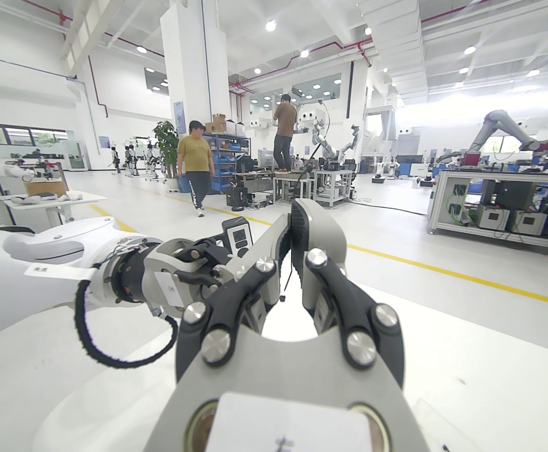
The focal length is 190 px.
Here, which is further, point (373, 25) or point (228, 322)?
point (373, 25)

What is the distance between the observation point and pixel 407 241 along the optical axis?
8.208 feet

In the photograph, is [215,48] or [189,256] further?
[215,48]

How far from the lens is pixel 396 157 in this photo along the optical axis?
6.76 metres

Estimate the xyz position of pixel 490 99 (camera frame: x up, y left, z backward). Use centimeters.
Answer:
(314.7, -565.5, -538.8)

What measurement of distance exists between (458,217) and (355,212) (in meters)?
1.54

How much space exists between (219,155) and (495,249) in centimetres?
532.7

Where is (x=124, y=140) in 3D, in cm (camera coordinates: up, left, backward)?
(235.4, 547.3, -631.7)

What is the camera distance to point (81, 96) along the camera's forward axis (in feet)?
18.51

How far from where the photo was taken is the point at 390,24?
3.87m

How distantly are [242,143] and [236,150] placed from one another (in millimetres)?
311

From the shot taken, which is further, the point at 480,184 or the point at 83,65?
the point at 83,65

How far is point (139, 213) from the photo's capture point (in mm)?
3307

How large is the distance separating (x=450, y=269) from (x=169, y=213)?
160.33 inches

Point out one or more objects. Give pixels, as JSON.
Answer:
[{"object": "zip tie", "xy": [289, 274]}]

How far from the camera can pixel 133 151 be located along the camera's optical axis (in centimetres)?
626.8

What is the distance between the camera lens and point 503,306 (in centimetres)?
140.4

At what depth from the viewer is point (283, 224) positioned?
0.392ft
